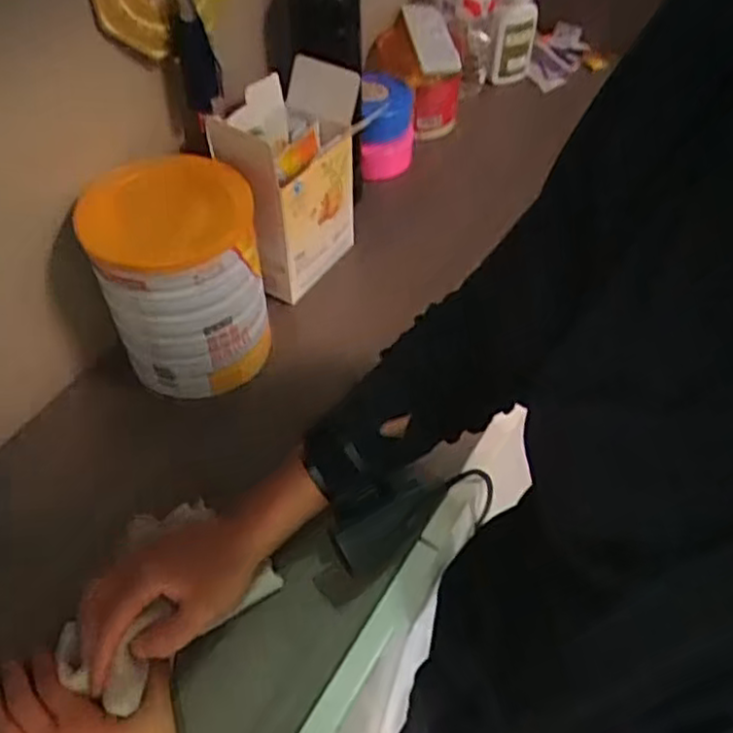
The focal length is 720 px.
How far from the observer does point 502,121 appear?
3.210 ft

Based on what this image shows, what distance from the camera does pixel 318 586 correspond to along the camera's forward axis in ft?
1.685

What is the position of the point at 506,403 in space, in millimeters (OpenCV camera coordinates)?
(95, 26, 492)

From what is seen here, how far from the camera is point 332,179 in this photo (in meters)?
0.651

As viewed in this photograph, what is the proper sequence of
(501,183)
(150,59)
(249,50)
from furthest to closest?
1. (501,183)
2. (249,50)
3. (150,59)

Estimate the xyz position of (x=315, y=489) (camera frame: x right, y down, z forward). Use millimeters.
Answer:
(-34, 83, 484)

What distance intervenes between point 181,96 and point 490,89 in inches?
18.75

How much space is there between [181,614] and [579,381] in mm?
303

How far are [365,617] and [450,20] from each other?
733mm

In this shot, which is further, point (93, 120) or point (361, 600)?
point (93, 120)

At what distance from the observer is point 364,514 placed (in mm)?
485

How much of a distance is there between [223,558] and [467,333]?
21.9cm

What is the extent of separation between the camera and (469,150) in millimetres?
940

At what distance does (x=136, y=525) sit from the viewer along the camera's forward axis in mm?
524

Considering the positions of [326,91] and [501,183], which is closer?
[326,91]

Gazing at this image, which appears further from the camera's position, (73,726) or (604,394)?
(604,394)

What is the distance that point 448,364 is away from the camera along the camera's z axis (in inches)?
19.14

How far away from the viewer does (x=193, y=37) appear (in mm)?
579

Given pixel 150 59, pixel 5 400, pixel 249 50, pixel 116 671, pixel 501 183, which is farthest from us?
pixel 501 183

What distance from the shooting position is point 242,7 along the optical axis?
65.3 centimetres

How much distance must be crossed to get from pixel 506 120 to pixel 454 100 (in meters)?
0.117

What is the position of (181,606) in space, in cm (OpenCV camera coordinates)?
(-11.7, 15.1, 45.3)
